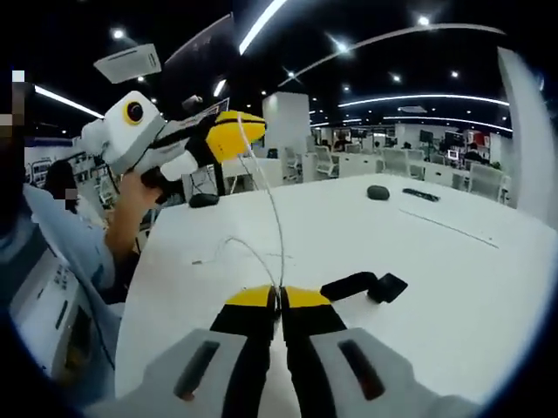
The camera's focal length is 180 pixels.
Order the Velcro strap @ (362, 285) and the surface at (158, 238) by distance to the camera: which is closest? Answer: The Velcro strap @ (362, 285)
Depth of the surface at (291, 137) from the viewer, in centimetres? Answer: 424.2 centimetres
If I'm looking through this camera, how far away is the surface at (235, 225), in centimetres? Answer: 37.6 centimetres
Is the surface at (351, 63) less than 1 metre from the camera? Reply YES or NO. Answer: NO
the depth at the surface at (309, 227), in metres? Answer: 0.352 metres
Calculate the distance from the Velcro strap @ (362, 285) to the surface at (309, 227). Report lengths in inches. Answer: 8.1 inches
